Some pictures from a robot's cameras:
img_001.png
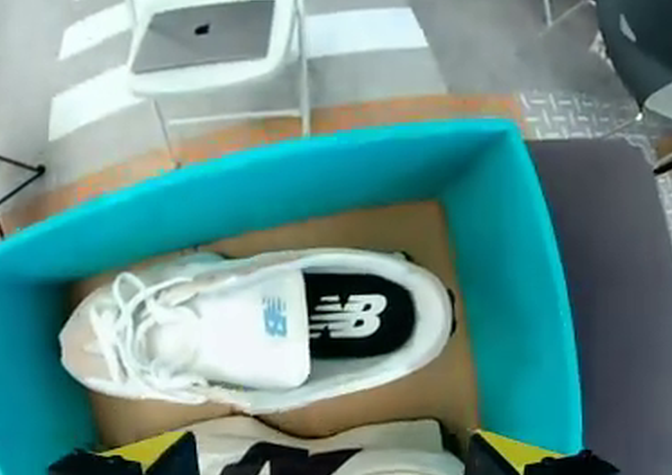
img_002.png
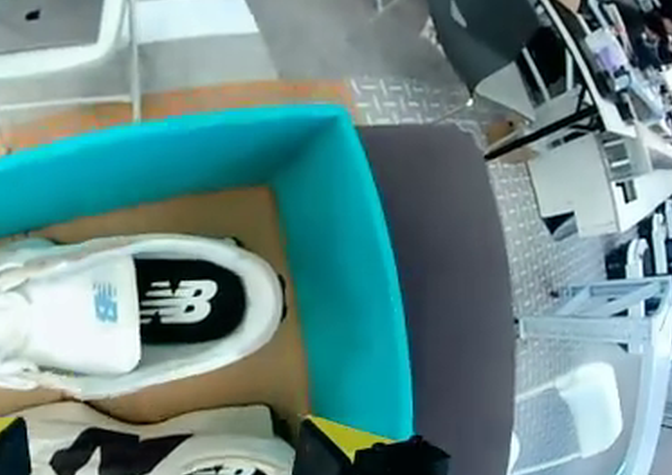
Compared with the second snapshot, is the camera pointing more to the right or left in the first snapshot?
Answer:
left
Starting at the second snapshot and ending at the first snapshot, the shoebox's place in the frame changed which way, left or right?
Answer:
right
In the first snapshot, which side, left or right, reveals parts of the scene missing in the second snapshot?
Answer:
left
